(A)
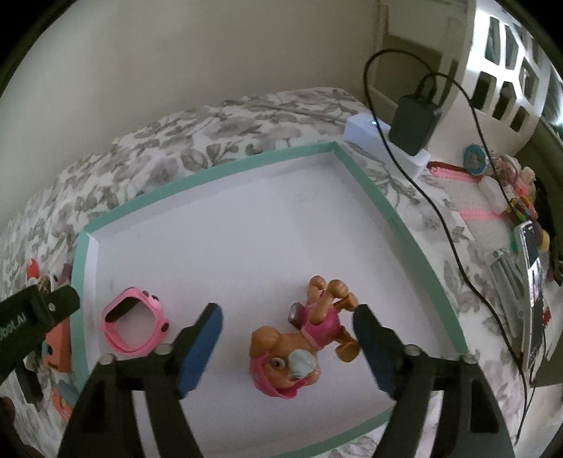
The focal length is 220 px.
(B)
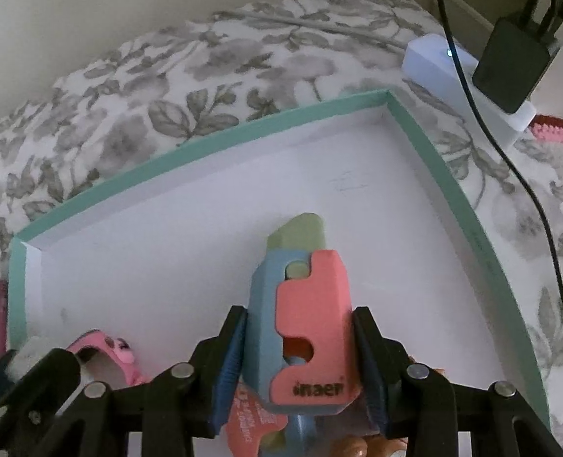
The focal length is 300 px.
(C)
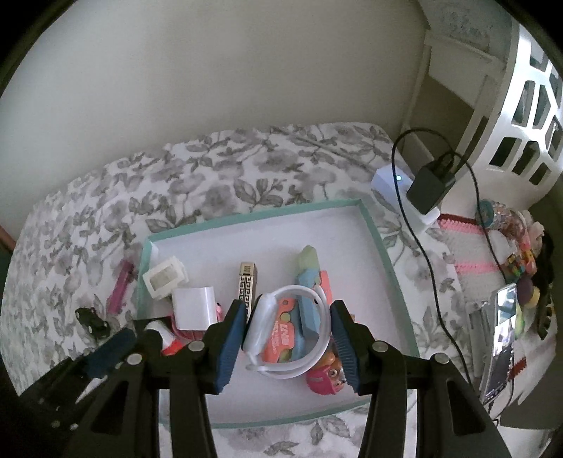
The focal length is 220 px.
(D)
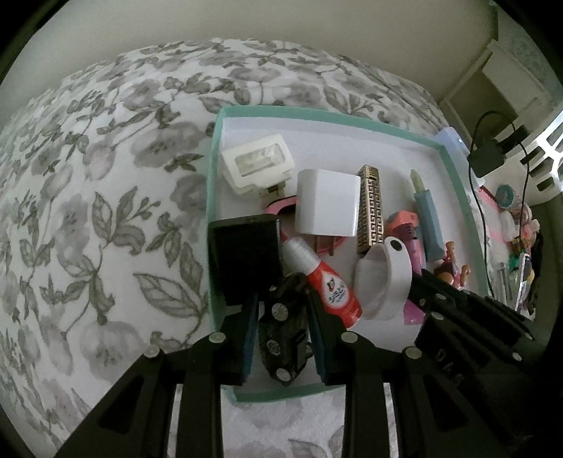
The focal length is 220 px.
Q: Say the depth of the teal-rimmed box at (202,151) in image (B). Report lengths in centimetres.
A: 17.7 centimeters, roughly.
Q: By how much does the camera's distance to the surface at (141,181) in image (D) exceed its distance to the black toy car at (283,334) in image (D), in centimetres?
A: Roughly 6.1 centimeters farther from the camera.
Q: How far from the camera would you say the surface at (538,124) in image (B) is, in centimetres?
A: Looks like 19.5 centimeters.
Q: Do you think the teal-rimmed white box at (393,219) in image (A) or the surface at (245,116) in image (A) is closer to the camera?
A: The nearer one is the teal-rimmed white box at (393,219) in image (A).
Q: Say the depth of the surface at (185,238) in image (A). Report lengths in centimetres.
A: Its depth is about 18.0 centimeters.
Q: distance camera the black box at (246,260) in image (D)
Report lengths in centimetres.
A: 12.3 centimeters from the camera.
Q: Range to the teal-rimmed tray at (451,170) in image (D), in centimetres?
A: It's 21.6 centimeters away.
